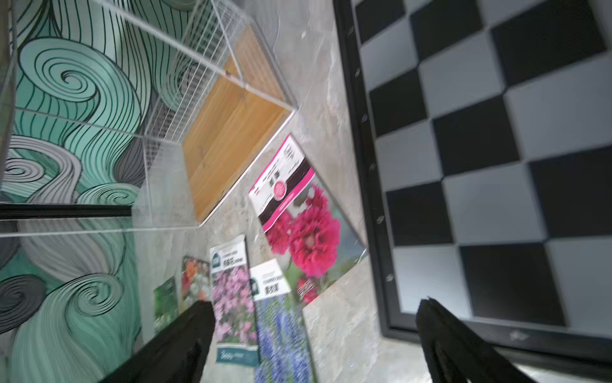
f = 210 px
In the photo, the red-flower bag located at (298, 216) is found to the left of the gripper.
In the photo, the black-framed chessboard located at (480, 165) is found to the right of the gripper.
Looking down the gripper's axis, the fingertips are behind the red-flower bag located at (298, 216) by 16.5 centimetres.
Moving straight along its axis, the tool tip reaches the level of the black-framed chessboard located at (480, 165) after 6.6 centimetres.
